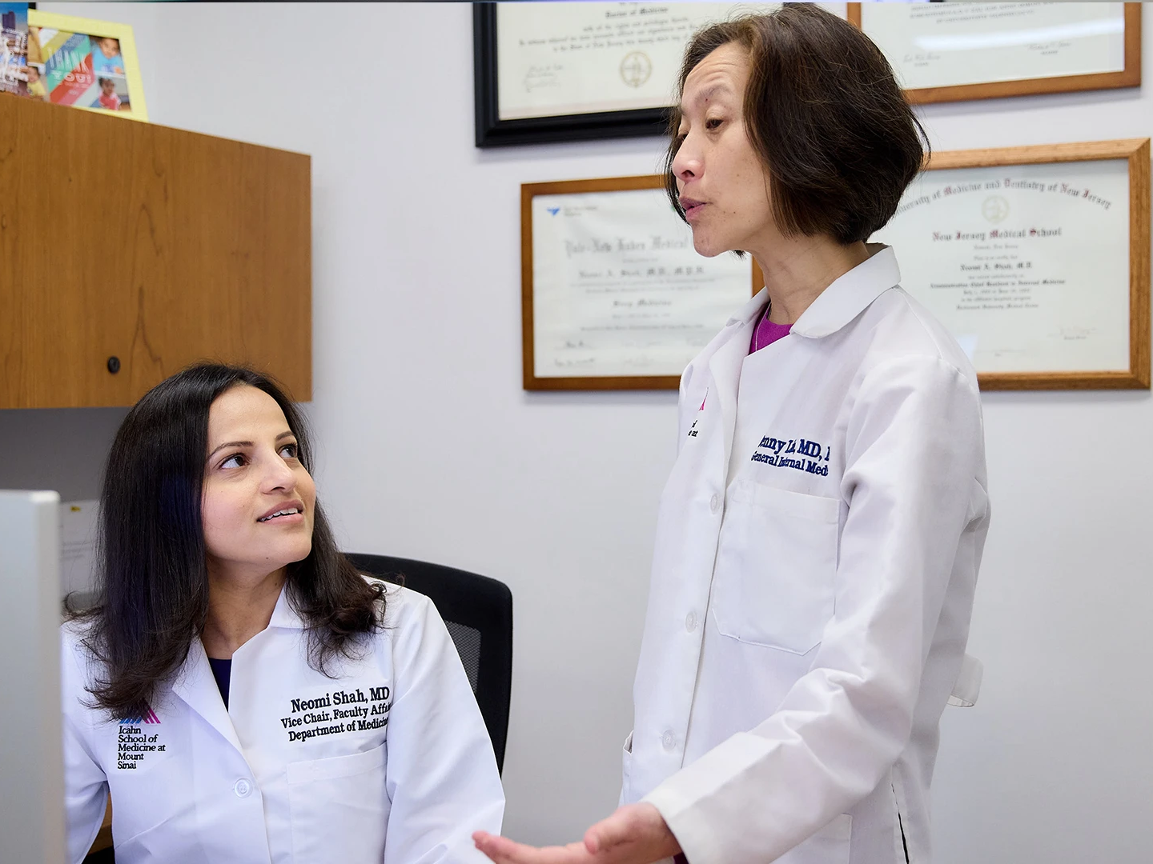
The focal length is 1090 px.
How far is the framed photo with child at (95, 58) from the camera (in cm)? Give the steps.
Edge pixels: (27, 65), (138, 65)
Physical span ≈ 21.6 cm
Span in pixels = 138 - 27 = 111 px
Distance from the camera = focal length * physical span / span in pixels = 1090 * 21.6 / 111 = 212.1 cm
